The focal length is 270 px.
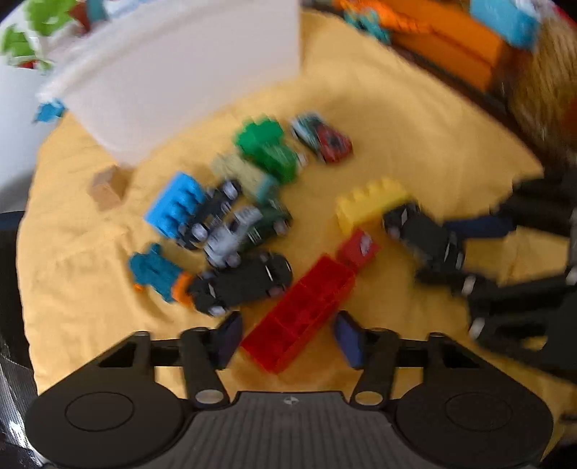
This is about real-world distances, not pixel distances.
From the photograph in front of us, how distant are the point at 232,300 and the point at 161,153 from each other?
179mm

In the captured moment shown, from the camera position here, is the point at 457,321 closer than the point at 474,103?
Yes

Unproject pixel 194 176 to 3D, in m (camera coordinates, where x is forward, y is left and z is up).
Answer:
(0.215, 0.081, 0.069)

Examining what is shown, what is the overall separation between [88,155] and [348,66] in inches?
13.23

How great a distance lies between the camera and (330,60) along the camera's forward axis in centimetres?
25.4

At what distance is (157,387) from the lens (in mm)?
59

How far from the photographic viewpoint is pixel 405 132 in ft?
0.675

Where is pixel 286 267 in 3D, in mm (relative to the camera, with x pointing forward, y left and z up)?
(168, 1, -7)

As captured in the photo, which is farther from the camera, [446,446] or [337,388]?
[337,388]

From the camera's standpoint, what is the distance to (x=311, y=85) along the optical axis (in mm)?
250

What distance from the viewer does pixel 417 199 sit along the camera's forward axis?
0.599 ft

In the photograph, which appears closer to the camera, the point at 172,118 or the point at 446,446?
the point at 446,446

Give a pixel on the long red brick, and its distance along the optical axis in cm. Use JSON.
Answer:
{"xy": [303, 310], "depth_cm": 14.5}

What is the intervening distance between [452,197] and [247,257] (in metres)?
0.161

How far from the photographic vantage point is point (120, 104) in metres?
0.171

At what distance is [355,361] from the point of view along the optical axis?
0.326 feet

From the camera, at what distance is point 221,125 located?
0.239m

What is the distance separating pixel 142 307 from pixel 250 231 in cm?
9.9
